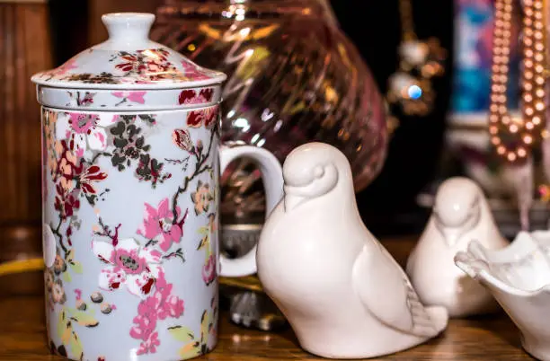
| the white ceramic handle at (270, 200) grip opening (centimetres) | 3.0 |
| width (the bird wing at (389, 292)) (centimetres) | 2.3 |
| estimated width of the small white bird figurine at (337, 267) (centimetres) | 5.3 |
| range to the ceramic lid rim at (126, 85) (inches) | 27.2 |
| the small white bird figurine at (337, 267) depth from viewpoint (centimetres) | 70.3 |
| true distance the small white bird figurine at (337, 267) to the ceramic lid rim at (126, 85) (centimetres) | 12.1 |
